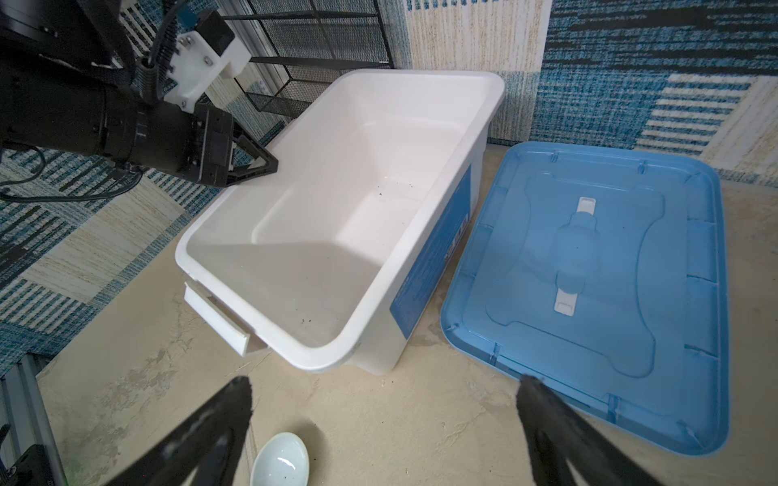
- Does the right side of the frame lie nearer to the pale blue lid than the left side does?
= yes
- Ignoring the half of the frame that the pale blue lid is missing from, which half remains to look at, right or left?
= right
